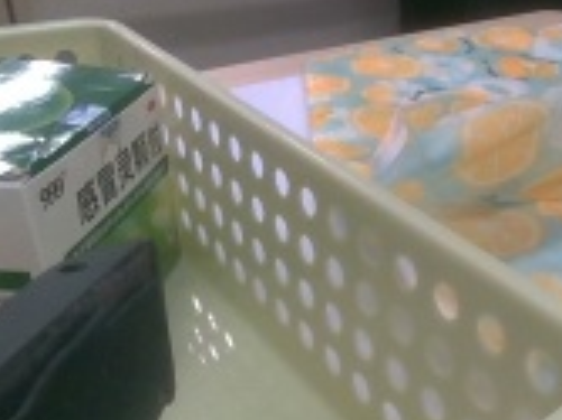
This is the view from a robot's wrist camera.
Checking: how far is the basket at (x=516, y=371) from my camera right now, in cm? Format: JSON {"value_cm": 15.1}
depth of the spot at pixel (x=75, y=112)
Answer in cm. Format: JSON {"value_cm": 25.1}
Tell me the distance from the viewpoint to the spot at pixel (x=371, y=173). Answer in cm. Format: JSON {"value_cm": 36.5}
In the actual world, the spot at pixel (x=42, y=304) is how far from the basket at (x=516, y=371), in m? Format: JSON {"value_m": 0.106}
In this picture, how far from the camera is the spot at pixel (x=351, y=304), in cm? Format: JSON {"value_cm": 20.6}
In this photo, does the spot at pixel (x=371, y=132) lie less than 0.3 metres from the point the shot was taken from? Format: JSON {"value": false}
